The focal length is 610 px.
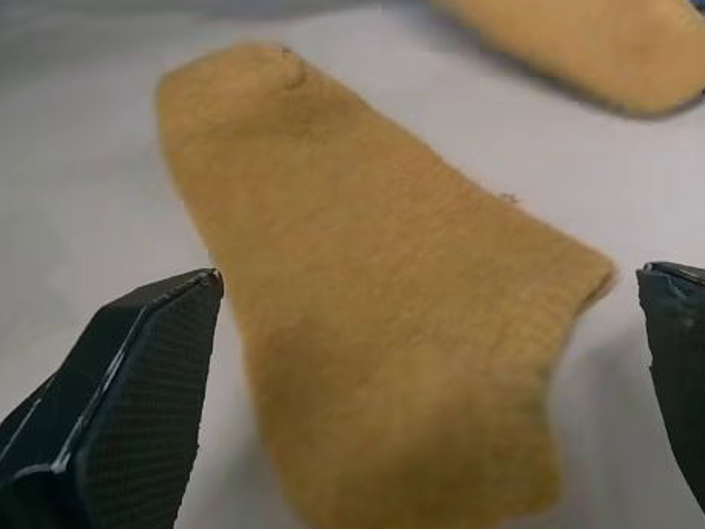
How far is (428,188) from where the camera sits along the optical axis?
173mm

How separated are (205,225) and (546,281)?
0.091 m

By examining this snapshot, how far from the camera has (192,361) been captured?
8.8 cm

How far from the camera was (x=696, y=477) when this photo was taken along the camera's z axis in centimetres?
8.1

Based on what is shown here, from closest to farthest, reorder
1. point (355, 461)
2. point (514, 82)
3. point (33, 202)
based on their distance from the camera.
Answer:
point (355, 461), point (33, 202), point (514, 82)

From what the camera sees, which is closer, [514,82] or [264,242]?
[264,242]

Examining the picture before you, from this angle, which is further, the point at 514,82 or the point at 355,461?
the point at 514,82

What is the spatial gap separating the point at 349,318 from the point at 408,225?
34 millimetres

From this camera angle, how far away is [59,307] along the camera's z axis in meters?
0.156

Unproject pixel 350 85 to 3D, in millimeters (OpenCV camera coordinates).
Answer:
(0, -69, 230)

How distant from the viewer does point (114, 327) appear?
7.5cm

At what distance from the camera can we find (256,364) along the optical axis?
135mm

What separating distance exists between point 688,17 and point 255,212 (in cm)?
16.6

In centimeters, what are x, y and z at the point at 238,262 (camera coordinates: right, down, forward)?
(-2.9, -0.1, 15.8)

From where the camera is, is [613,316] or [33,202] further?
[33,202]

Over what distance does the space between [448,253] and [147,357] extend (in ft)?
0.311

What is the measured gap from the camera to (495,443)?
11.4 cm

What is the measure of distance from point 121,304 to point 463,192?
0.375ft

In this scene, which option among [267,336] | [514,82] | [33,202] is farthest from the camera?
[514,82]

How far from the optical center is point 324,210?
16.8 centimetres

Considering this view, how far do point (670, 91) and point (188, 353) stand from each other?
0.629 ft

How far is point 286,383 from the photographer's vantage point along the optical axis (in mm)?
130

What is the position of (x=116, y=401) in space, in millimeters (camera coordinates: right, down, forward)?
(-25, 14, 66)
